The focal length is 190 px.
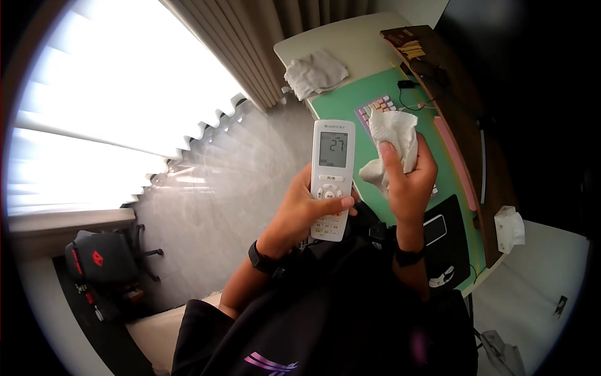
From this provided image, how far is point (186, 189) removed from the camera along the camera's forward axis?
1584 millimetres

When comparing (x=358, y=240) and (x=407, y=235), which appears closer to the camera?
(x=407, y=235)

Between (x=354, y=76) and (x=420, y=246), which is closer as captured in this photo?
(x=420, y=246)

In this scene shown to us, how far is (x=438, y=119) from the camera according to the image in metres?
0.578

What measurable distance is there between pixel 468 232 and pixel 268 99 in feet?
4.664

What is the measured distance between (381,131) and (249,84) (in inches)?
41.31

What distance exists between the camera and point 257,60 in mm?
842

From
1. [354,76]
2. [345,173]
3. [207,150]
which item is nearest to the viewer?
[345,173]

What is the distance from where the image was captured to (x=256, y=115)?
1.579 m

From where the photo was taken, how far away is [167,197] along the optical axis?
5.292 ft

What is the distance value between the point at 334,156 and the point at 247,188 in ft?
4.512

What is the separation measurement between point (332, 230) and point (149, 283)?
233.1cm

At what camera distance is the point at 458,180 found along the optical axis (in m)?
0.569

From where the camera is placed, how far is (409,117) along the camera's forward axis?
185 mm

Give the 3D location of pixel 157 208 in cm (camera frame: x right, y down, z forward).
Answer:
(-152.3, 15.8, 161.3)

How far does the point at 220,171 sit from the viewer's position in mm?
1540

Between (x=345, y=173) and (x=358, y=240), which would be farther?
(x=358, y=240)

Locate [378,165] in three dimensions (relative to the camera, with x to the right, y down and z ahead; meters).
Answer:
(0.103, -0.037, 0.244)

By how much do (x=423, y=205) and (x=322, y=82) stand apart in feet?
1.920

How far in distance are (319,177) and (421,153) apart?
13.4 centimetres

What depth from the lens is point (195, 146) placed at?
1.604m

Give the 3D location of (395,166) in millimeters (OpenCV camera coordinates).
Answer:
(111, -31, 207)

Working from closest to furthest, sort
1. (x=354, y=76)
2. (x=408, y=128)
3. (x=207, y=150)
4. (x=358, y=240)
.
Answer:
(x=408, y=128)
(x=358, y=240)
(x=354, y=76)
(x=207, y=150)
